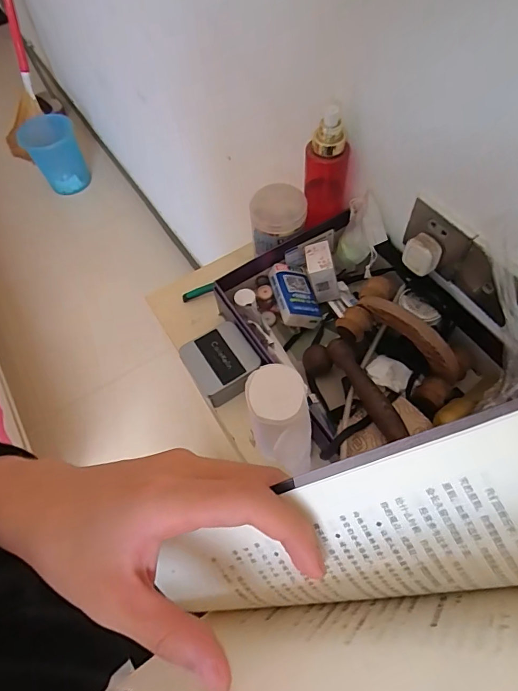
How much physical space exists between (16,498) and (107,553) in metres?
0.067

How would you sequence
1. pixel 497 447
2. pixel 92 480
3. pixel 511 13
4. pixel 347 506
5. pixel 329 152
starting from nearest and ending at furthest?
pixel 497 447
pixel 347 506
pixel 92 480
pixel 511 13
pixel 329 152

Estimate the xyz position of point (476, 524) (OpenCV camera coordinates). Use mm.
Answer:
(88, 73, 170)

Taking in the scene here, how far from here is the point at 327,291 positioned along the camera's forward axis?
612mm

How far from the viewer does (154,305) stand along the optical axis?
658 millimetres

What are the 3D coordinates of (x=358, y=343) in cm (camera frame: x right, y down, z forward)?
(12.7, -0.3, 53.8)

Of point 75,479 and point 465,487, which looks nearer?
point 465,487

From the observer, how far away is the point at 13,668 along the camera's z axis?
0.227 m

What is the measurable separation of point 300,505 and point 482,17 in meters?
0.522

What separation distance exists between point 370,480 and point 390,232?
20.03 inches

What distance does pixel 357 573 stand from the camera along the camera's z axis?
0.638 feet

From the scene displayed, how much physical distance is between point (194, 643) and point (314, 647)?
0.056 m

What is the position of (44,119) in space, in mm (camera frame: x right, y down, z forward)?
(-1088, -1151, 2139)

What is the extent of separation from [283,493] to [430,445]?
0.068 meters

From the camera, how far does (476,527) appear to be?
17.0 centimetres

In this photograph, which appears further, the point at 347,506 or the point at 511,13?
the point at 511,13

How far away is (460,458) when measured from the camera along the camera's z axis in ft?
0.537

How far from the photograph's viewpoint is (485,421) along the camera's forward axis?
15.7cm

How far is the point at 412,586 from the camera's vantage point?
193 mm

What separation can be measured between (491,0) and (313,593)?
0.552 metres

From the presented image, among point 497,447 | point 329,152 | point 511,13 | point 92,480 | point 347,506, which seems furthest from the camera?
point 329,152

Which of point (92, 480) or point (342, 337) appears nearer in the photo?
point (92, 480)

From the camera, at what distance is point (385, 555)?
186 millimetres
